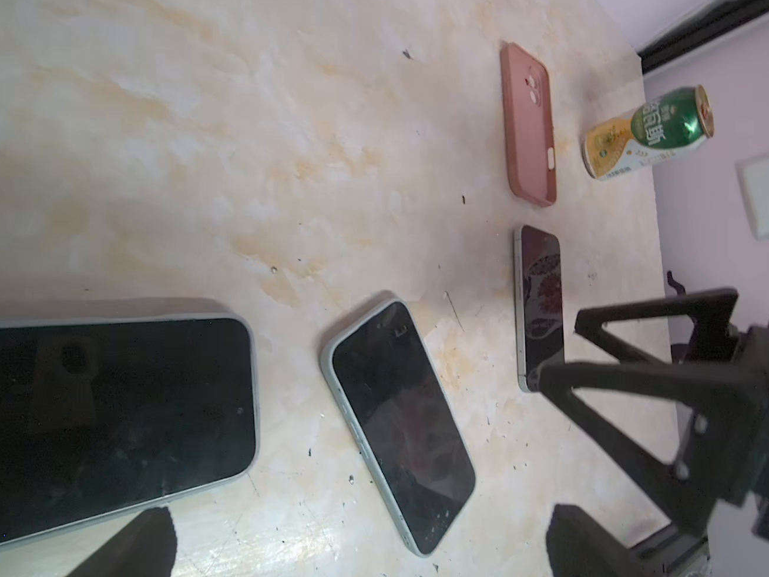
What's the fingertip-to-target distance if the target is the bare phone located at (378, 370)? Round it. Reply in plain English. -> The bare phone located at (378, 370) sits 15 cm from the gripper's fingertips.
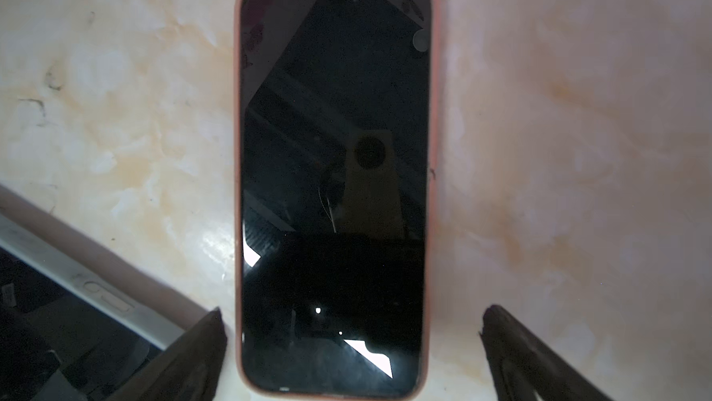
What's the fingertip-to-target distance if the target is the phone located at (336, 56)? Round it. Reply in plain English. -> The phone sits 9 cm from the gripper's fingertips.
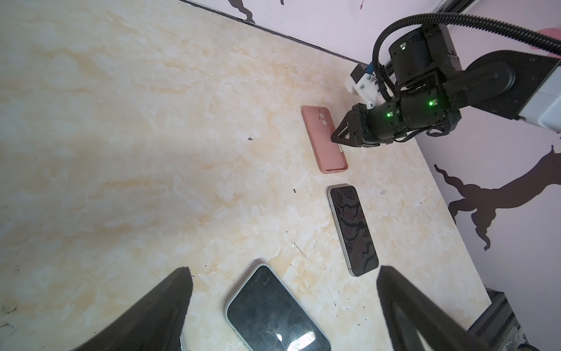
What's the fingertip-to-target distance if the target is the bare dark phone located at (357, 243)? Round it. Reply in plain English. -> The bare dark phone located at (357, 243) sits 31 cm from the gripper's fingertips.
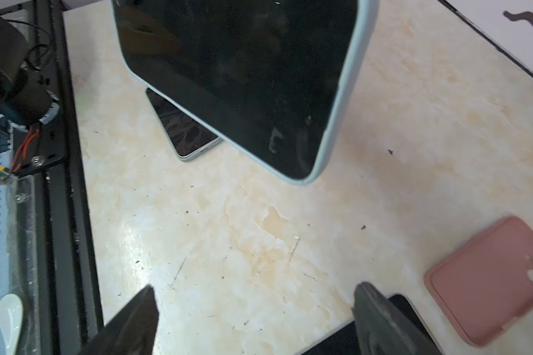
What's the fingertip-to-target distance if the target is the phone case located at (492, 281)? Round it. Reply in plain English. -> The phone case located at (492, 281) sits 34 cm from the gripper's fingertips.
